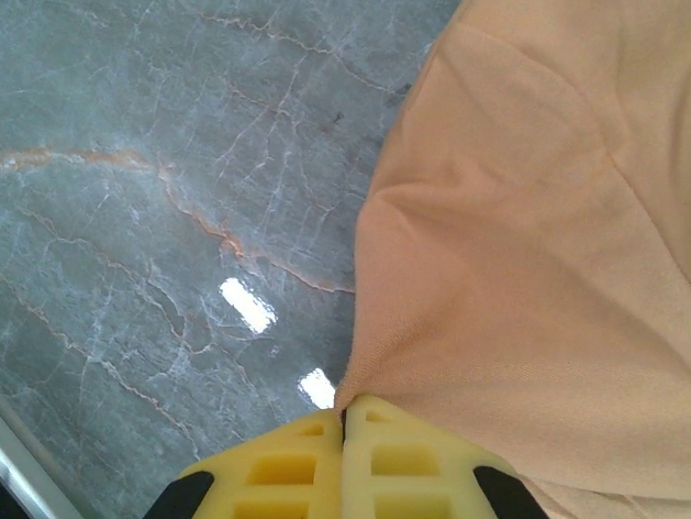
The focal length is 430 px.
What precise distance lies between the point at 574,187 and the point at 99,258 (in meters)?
0.168

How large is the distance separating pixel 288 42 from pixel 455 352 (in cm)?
11.4

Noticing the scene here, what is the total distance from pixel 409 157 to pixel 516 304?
0.057 meters

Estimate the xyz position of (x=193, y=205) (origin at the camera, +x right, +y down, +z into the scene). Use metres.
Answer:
(-0.055, -0.020, 0.154)

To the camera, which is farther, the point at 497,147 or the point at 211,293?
the point at 211,293

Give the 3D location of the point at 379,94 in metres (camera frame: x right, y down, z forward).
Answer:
(0.011, -0.054, 0.140)

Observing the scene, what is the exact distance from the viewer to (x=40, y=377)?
0.569 ft

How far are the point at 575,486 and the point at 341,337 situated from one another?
0.089 metres

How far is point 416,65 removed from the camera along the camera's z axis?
0.451 feet

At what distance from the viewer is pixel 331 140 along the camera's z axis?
5.68 inches

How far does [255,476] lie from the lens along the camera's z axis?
64 millimetres

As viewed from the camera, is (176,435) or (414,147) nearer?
(414,147)

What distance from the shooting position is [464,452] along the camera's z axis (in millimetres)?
66

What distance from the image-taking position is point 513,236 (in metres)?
0.135

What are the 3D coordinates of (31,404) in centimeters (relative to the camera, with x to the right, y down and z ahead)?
(-13.1, 6.0, 17.6)

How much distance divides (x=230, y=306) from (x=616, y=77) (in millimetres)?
144

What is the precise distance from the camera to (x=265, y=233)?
152 millimetres

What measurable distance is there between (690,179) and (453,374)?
9.0 centimetres

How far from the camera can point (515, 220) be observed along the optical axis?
135 mm

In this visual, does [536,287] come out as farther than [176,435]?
No

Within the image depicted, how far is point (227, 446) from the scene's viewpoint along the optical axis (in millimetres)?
164
